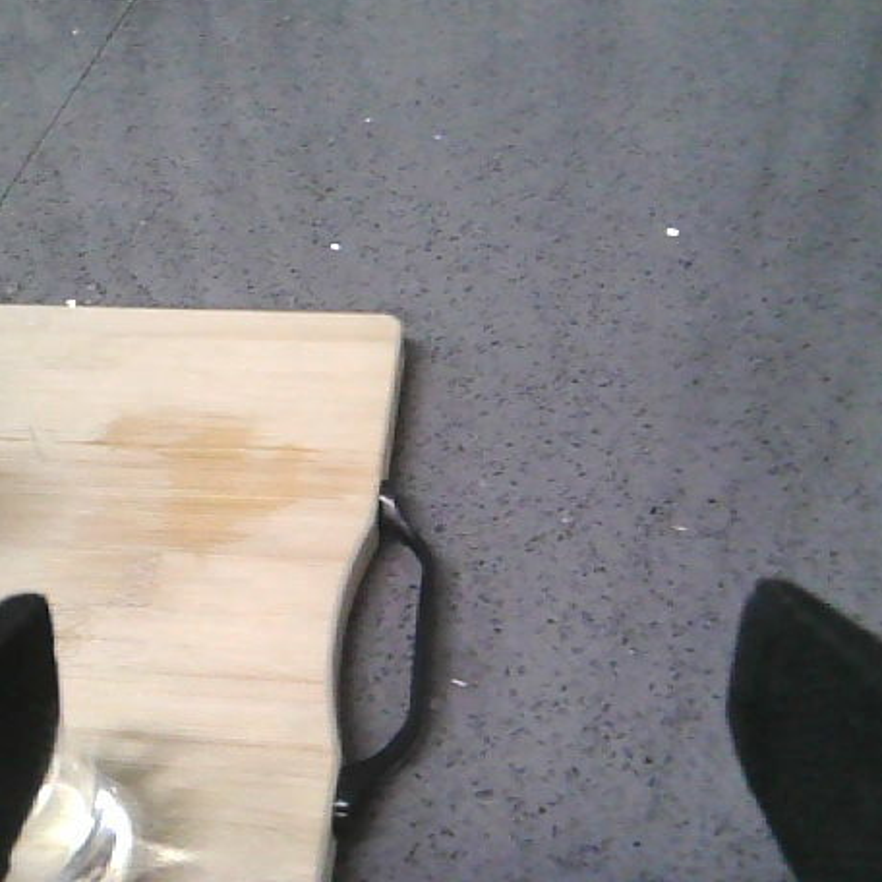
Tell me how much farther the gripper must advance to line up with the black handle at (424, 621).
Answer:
0.15 metres or so.
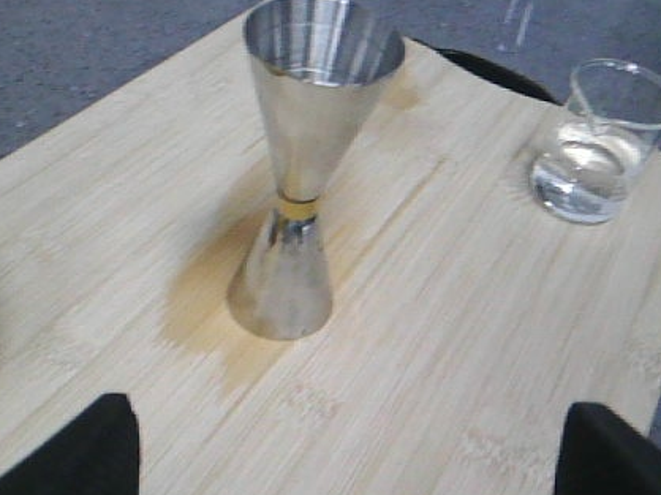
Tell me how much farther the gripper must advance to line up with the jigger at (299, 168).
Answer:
0.14 metres or so.
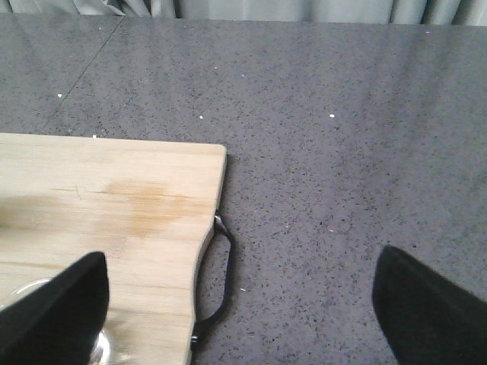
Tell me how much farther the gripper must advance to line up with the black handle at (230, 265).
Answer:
0.15 metres or so.
